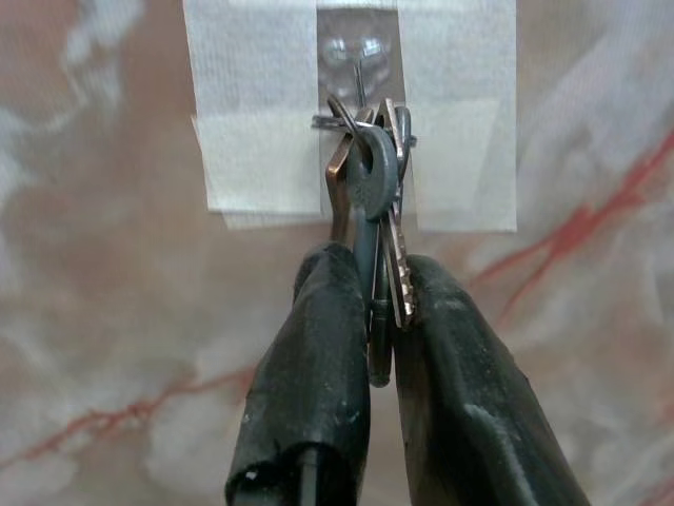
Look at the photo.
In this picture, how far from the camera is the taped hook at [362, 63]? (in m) 0.108
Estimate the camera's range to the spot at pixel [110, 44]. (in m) 0.102
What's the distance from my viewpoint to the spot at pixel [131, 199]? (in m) 0.117
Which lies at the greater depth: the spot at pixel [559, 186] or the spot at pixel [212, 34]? spot at pixel [559, 186]
